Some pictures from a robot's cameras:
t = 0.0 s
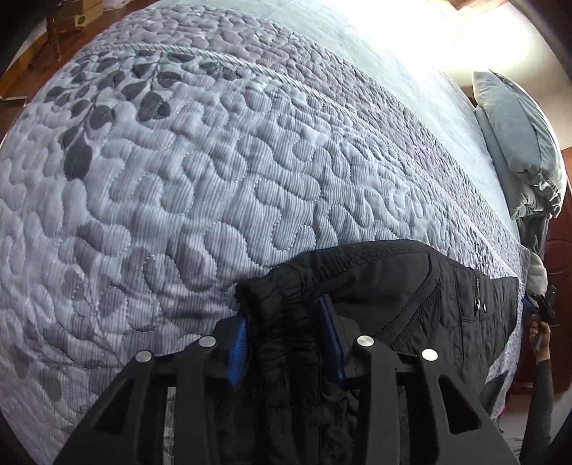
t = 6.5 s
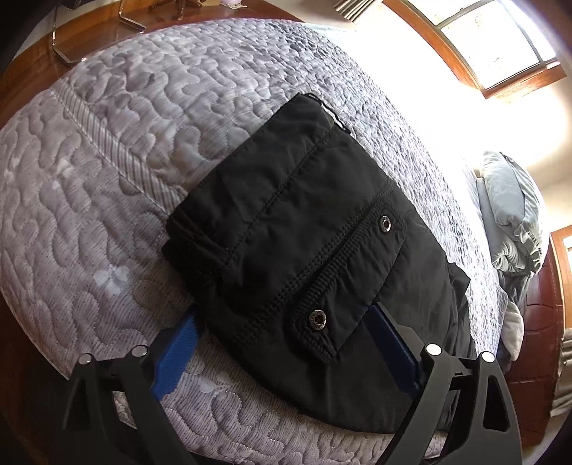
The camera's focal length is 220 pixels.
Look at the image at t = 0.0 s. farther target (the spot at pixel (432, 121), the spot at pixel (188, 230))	The spot at pixel (432, 121).
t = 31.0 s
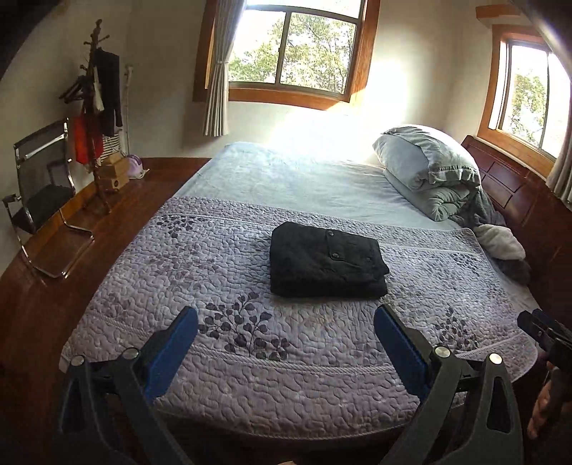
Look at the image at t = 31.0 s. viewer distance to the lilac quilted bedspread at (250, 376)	0.365 m.
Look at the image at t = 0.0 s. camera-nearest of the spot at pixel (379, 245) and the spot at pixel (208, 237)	The spot at pixel (208, 237).
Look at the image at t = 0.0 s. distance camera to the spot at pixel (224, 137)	0.125 m.
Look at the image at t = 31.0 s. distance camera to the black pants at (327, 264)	0.600 m.
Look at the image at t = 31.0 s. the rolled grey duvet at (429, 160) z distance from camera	0.989 m.
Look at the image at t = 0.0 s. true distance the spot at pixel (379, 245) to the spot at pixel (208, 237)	0.119 m.
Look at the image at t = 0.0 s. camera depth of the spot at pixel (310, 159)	0.151 m.
